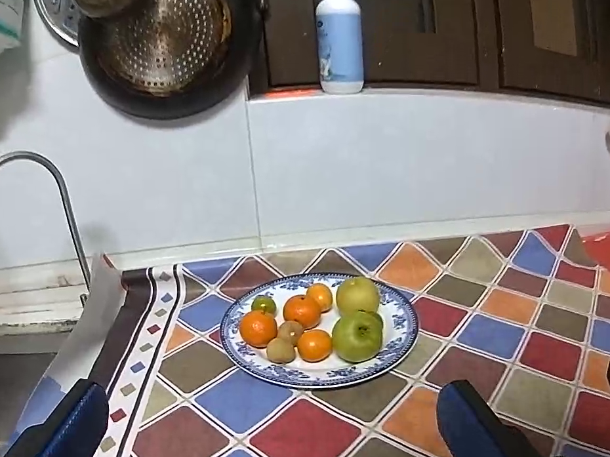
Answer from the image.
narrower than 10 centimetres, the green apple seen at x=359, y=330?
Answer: yes
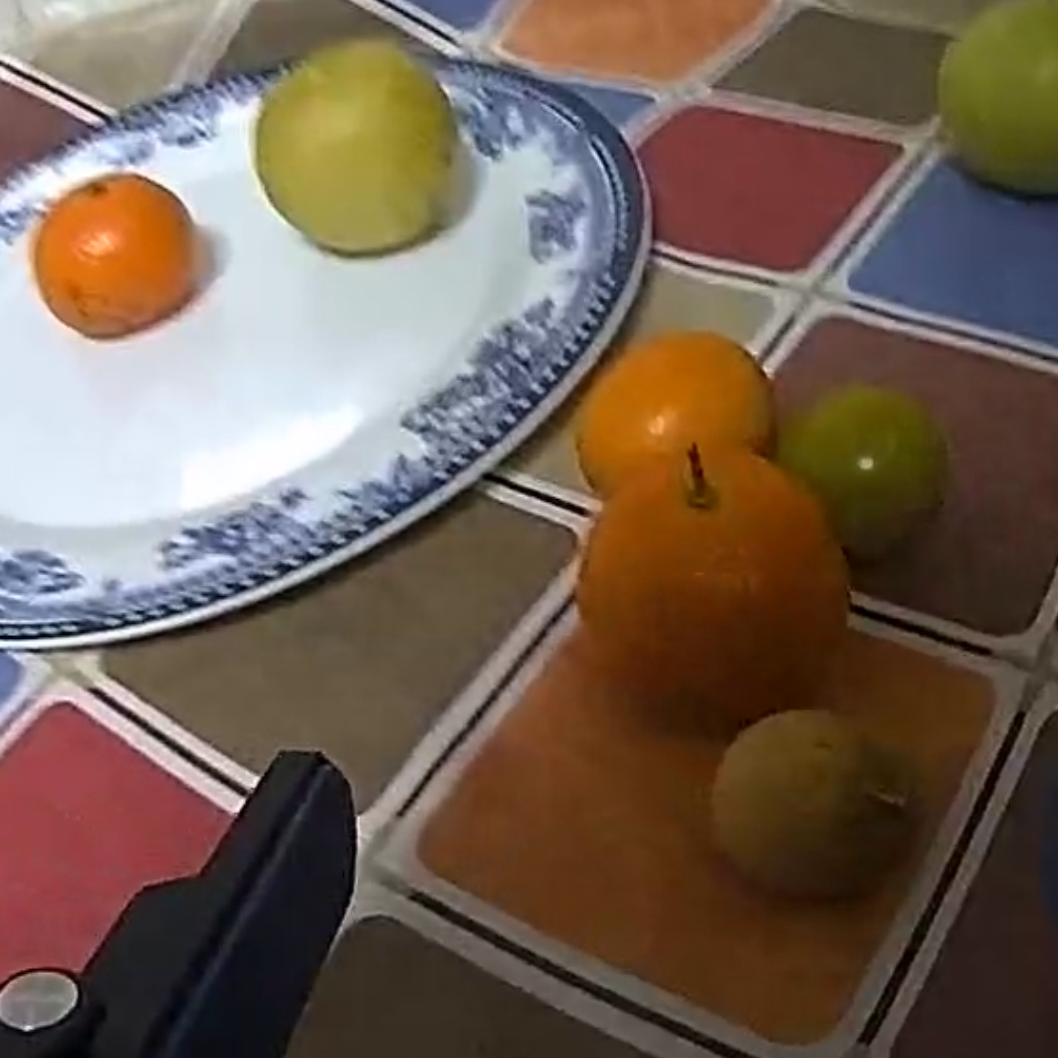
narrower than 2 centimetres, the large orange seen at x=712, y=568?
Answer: no
